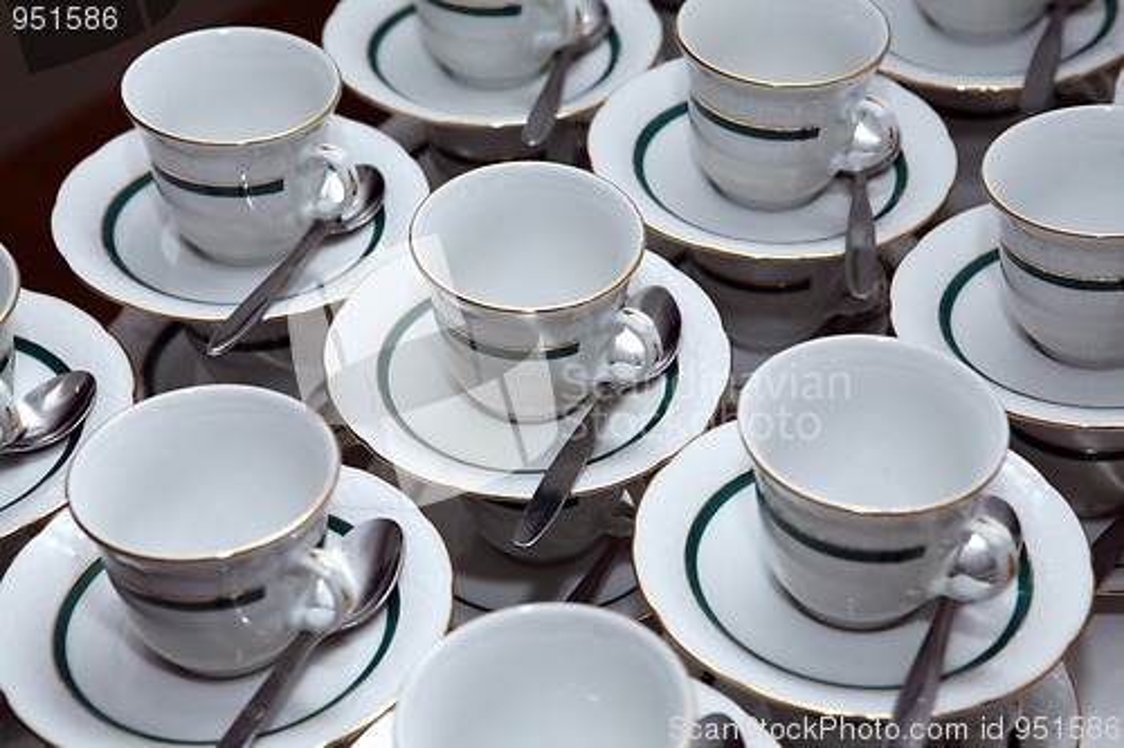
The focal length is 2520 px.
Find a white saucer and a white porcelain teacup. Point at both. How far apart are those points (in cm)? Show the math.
White saucer: at (828, 659), depth ≈ 78.3 cm
White porcelain teacup: at (214, 522), depth ≈ 82.9 cm
Difference in the image plane ≈ 20.1 cm
Depth difference = 82.9 - 78.3 = 4.6 cm
Distance = √(difference in the image plane² + depth difference²) = √(20.1² + 4.6²) = 20.6 cm
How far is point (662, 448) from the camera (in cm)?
84.0
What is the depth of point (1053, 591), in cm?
78.3
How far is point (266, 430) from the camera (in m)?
0.804
